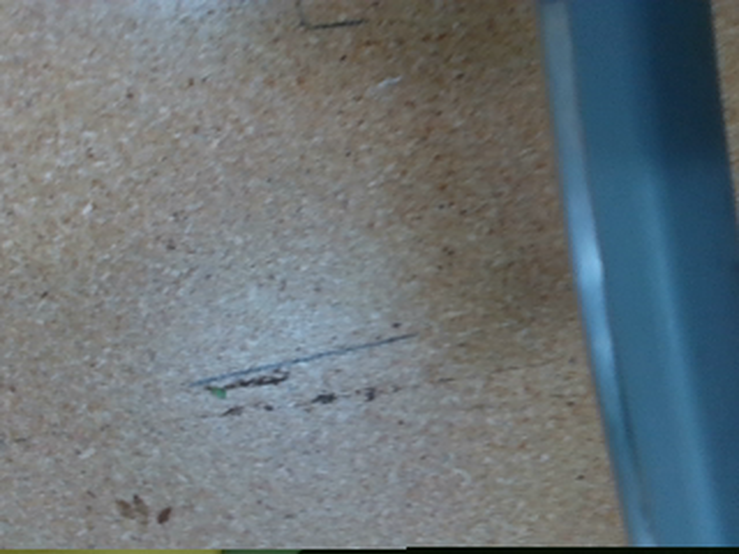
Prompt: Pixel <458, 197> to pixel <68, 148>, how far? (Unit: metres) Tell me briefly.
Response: Roughly 0.101 m in a straight line.

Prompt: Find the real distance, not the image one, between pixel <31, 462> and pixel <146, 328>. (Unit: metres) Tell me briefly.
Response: Estimated: 0.046 m.

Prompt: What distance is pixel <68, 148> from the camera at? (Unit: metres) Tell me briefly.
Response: Roughly 0.179 m.

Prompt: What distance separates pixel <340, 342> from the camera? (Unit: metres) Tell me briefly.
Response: Somewhere near 0.191 m.

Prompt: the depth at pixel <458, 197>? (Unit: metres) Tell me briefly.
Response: Approximately 0.191 m.

